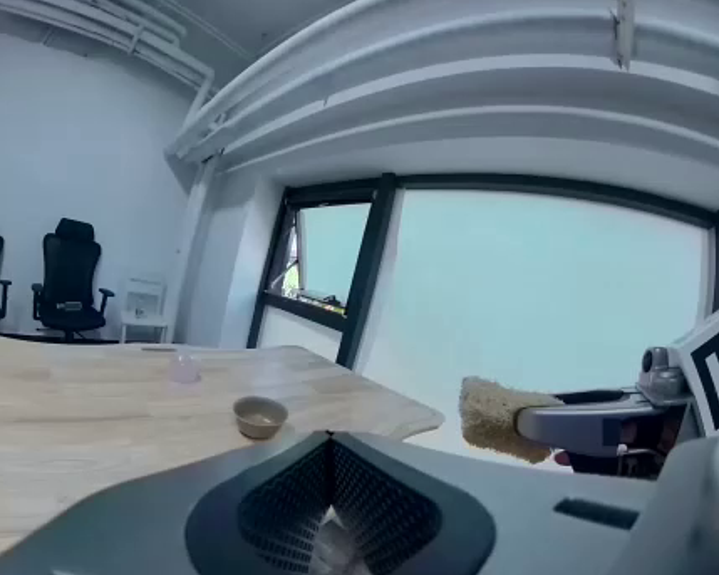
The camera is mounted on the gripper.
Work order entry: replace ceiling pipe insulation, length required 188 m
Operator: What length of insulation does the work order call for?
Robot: The work order calls for 188 m of insulation.
Operator: Can you tell if pixel (530, 294) is more than 5 feet away from the camera? Yes or no?
Robot: no
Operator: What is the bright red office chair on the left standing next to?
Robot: The office chair is black, and it's next to a white chair.
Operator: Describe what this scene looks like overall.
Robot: A wide-angle view shows a room with pale walls, thick pipes running along the ceiling and dark-framed windows. A light wooden table with a few small items on it fills the lower left, with seating behind it. On the right, a gripper is holding something fuzzy and tan.
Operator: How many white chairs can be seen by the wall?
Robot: There is one white chair by the wall.
